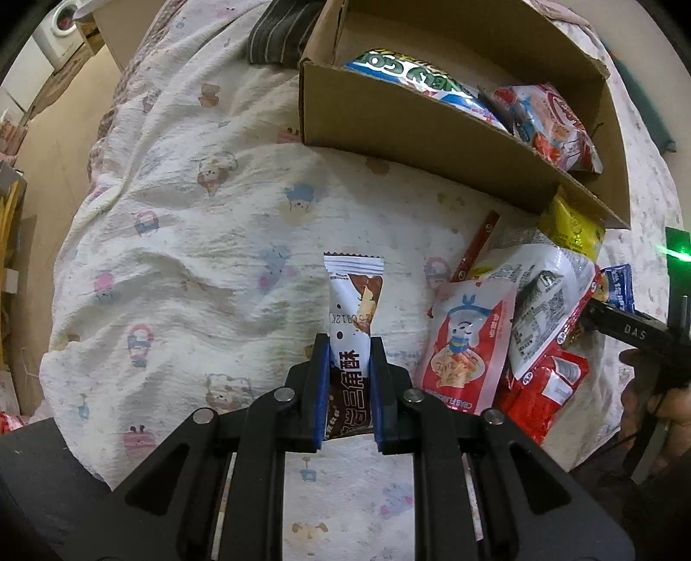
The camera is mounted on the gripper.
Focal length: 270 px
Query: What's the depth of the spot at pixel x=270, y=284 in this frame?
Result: 14.4 cm.
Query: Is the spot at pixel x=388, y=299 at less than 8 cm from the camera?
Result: no
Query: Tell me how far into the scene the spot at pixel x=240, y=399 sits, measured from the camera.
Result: Close to 13.2 cm.
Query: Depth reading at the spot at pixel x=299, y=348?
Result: The depth is 14.4 cm.
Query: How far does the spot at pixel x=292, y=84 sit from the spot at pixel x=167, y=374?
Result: approx 23.2 cm
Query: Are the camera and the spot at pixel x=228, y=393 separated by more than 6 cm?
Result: yes
